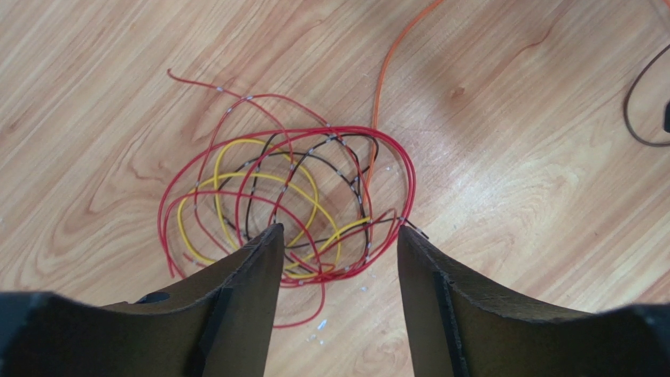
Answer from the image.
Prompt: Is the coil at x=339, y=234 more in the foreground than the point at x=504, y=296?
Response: nope

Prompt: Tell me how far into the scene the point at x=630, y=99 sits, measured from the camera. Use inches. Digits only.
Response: 8.5

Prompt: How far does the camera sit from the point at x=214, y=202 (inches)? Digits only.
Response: 8.8

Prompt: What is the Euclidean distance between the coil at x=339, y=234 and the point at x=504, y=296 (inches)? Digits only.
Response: 6.1

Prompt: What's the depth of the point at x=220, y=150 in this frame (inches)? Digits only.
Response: 8.7

